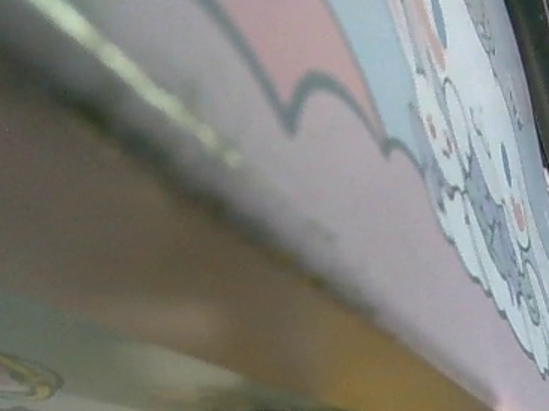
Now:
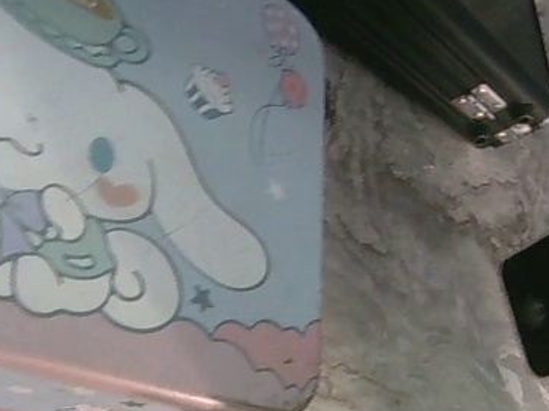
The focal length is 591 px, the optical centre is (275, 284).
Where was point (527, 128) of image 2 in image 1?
out of view
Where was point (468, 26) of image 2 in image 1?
out of view
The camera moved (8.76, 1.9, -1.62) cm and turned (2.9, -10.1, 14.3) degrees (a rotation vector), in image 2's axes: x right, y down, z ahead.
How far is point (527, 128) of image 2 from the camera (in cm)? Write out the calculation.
Same point in image 1: out of view, so can't triangulate
Depth ~ 40.9 cm
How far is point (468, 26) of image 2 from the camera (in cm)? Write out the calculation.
Same point in image 1: out of view, so can't triangulate
Depth ~ 33.3 cm
